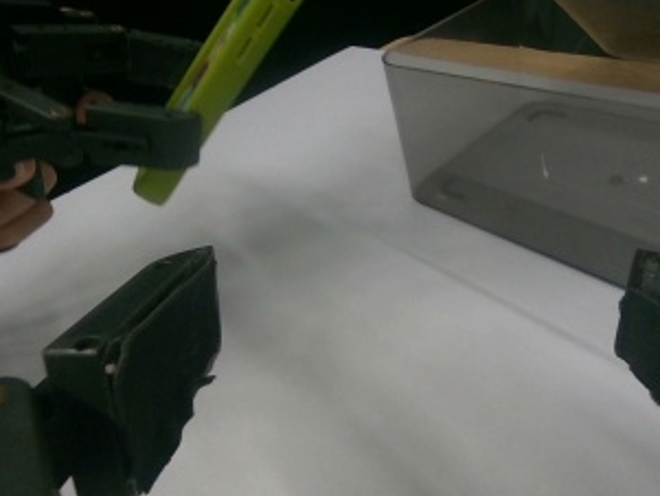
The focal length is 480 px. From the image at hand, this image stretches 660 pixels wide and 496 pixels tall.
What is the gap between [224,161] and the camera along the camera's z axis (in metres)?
0.456

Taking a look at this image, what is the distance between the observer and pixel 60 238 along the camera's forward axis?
423mm

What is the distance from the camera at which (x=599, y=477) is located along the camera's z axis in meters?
0.170

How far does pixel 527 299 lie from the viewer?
23.9 centimetres

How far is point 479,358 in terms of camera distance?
0.729 ft

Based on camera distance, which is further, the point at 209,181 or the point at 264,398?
the point at 209,181

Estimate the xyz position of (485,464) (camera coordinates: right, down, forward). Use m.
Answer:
(0.062, 0.087, 0.186)

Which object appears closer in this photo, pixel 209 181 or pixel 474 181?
pixel 474 181

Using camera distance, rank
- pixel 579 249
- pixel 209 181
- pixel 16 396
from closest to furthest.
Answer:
1. pixel 16 396
2. pixel 579 249
3. pixel 209 181

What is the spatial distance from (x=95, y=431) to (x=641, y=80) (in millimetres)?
455

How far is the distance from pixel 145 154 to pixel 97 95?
84 mm

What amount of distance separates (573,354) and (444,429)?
69 mm

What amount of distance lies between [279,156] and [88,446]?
0.383 metres

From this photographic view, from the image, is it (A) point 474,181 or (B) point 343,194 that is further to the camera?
(B) point 343,194

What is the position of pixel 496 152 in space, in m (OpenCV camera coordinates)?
(0.087, -0.049, 0.241)

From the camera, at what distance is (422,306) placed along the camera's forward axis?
0.256m

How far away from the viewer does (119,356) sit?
0.212 feet

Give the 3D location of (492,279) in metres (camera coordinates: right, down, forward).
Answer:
(0.089, 0.018, 0.256)

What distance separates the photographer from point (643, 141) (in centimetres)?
17.6

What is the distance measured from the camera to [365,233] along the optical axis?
31.6 centimetres

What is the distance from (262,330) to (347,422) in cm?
8.2

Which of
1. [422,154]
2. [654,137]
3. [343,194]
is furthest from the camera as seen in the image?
[343,194]

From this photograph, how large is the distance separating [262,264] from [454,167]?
0.458ft
